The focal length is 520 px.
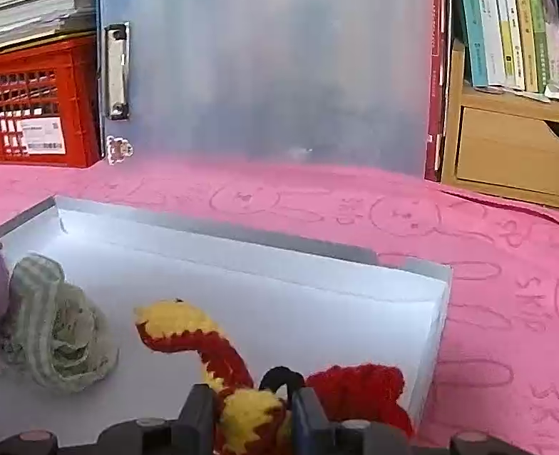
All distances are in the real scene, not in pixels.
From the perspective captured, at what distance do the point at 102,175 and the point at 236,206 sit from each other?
0.566 feet

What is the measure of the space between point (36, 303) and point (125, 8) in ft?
1.221

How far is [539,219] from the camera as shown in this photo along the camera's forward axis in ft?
1.373

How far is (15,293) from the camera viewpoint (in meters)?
0.216

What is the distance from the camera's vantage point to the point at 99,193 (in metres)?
0.490

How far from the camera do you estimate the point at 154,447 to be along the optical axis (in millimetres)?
89

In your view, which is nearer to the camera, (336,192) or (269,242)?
(269,242)

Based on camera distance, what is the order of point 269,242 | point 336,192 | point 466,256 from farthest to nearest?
point 336,192 > point 466,256 > point 269,242

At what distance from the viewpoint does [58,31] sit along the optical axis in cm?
48.4

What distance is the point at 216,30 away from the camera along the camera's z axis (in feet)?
1.599

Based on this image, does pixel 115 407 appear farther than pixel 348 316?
No

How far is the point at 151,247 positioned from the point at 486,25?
1.237ft

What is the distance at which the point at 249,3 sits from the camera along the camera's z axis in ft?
1.555

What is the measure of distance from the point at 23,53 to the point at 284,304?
41.7 centimetres

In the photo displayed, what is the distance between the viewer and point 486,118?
0.451 m

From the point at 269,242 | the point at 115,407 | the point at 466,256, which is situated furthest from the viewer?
the point at 466,256

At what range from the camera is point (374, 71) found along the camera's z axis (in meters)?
0.461

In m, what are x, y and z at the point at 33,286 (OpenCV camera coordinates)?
(-0.110, 0.025, 0.219)

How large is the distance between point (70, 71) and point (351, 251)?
0.376m

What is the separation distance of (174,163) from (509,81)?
348 mm

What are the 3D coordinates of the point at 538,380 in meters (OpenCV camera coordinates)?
(0.140, 0.079, 0.253)

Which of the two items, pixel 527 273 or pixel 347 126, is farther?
pixel 347 126

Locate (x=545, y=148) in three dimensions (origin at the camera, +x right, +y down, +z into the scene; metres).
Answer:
(0.243, -0.076, 0.439)
